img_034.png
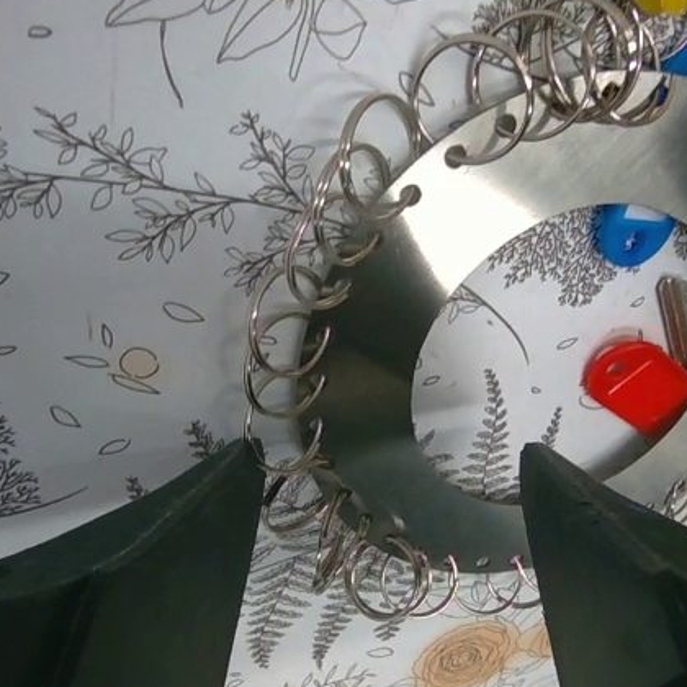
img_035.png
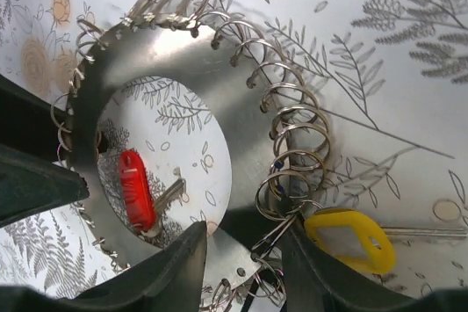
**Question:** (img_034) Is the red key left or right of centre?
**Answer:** Right.

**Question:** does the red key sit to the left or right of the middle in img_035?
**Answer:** Left.

